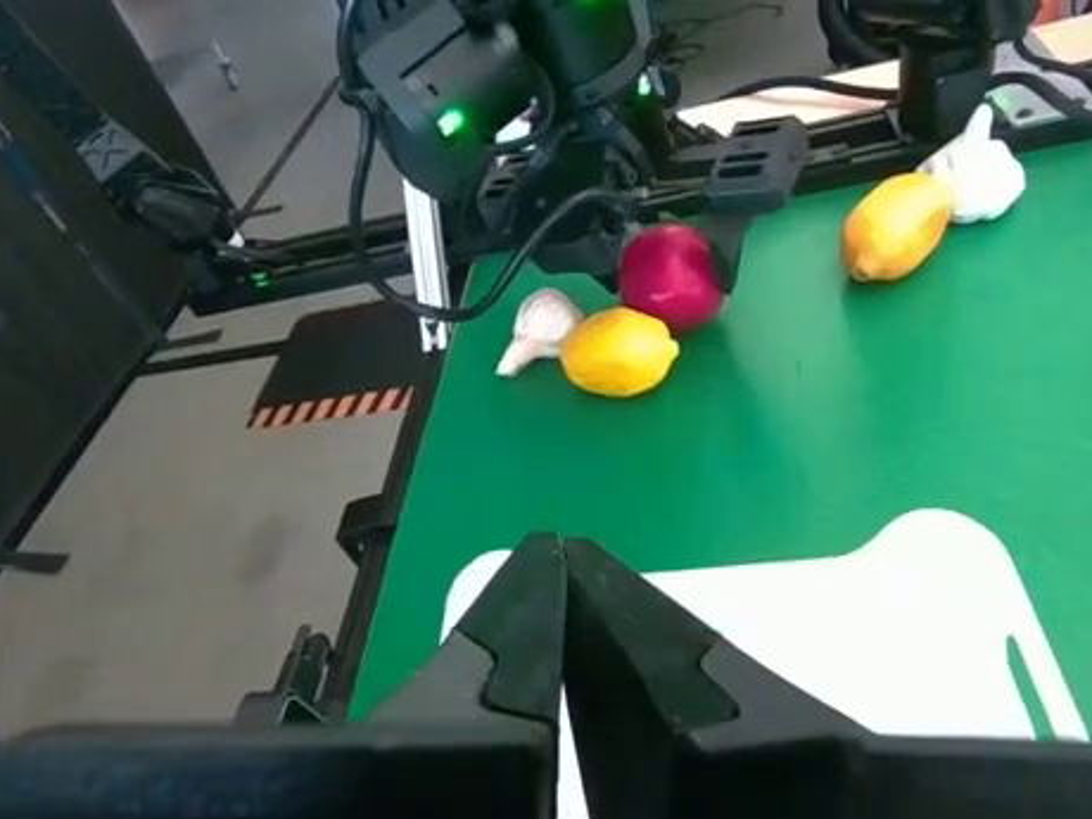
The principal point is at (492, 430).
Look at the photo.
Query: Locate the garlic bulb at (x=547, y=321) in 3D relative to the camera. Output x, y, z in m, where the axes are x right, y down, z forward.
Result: (0.033, -0.069, 0.492)
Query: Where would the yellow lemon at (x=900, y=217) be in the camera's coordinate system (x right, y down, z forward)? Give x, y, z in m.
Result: (0.235, -0.124, 0.444)
